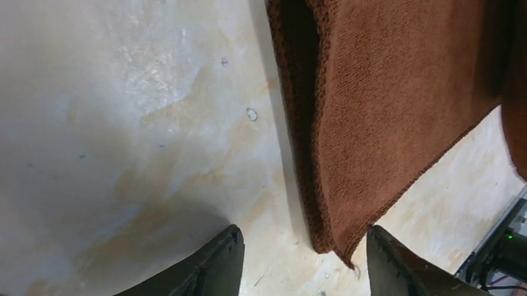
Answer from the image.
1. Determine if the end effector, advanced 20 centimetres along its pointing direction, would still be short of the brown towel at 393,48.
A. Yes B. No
B
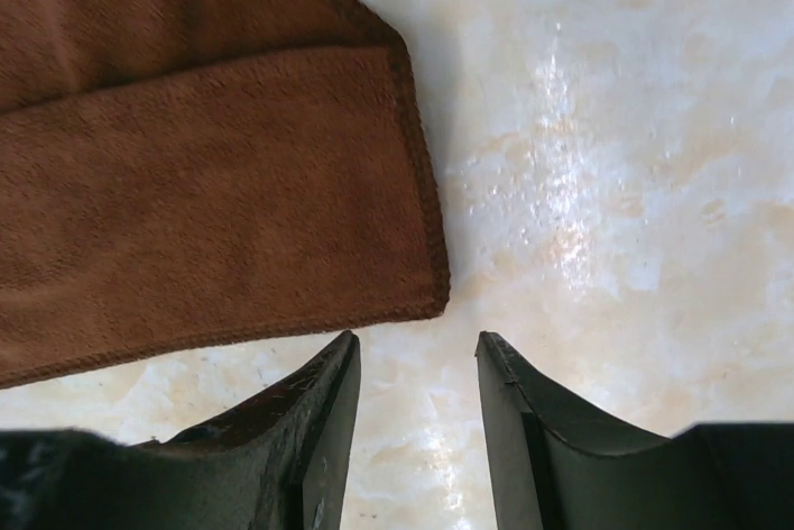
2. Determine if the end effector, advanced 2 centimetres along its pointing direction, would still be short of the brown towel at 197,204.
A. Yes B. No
A
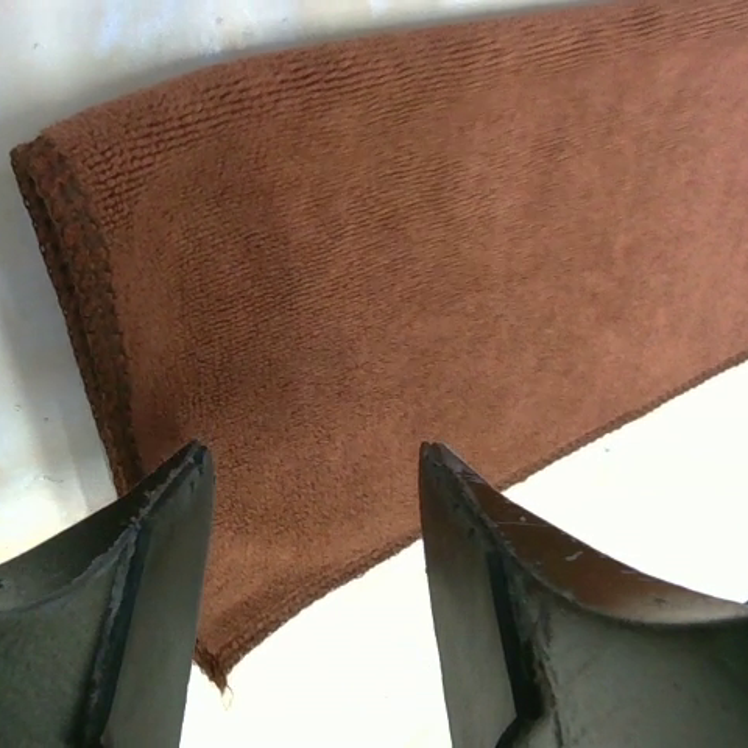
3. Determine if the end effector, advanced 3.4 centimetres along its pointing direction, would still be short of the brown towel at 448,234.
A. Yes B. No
A
